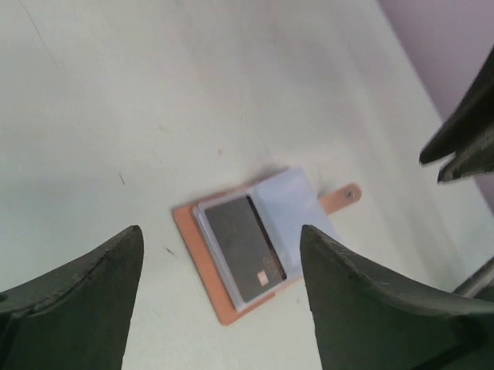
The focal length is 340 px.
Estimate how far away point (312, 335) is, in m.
0.317
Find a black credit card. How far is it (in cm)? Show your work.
Position in the image: (233, 219)
Edge pixels: (226, 202), (266, 291)
Size in the image = √((266 − 226)² + (291 − 202)²) = 98 px
Physical size ≈ 8.5 cm
Depth = focal length × physical size / size in the image = 340 × 8.5 / 98 = 29.5 cm
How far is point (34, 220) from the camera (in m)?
0.235
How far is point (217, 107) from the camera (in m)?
0.361
